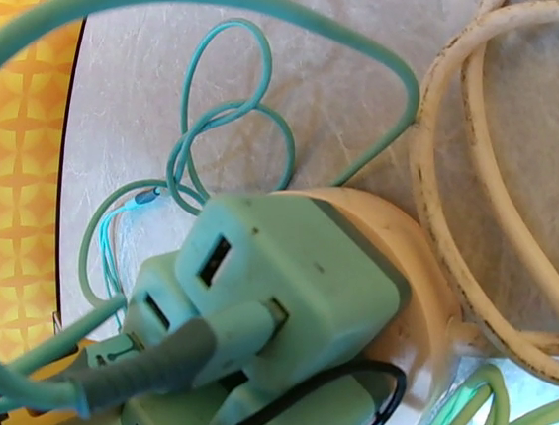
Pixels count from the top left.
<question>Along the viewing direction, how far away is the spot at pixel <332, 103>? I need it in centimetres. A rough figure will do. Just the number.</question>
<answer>16</answer>
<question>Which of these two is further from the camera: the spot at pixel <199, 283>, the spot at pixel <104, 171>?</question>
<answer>spot at pixel <104, 171></answer>
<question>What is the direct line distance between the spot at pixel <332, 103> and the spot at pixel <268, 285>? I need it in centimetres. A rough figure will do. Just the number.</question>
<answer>10</answer>
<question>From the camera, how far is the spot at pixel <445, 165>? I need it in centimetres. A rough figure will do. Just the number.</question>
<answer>13</answer>
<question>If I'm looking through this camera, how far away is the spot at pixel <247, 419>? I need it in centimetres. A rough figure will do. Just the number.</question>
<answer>8</answer>
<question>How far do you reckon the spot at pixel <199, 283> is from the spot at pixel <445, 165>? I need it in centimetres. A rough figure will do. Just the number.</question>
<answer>9</answer>
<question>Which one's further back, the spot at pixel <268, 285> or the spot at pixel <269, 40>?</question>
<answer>spot at pixel <269, 40></answer>
